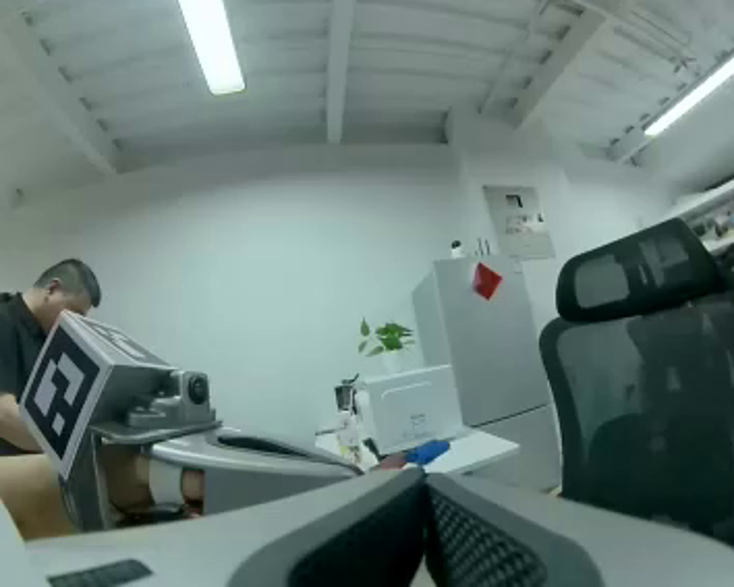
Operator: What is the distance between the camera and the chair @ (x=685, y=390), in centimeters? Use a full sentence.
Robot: The camera sees the chair @ (x=685, y=390) at a depth of 38 centimeters.
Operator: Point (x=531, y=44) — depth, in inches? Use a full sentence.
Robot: From the lens, point (x=531, y=44) is about 61 inches away.
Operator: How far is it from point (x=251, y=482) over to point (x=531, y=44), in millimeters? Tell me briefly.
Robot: Straight-line distance, point (x=251, y=482) to point (x=531, y=44): 2481 millimeters.
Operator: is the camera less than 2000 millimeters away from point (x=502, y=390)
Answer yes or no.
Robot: yes
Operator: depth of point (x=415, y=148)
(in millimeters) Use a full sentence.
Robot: Relative to the camera, point (x=415, y=148) sits at a depth of 2252 millimeters.
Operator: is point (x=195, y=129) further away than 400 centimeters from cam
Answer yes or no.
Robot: no
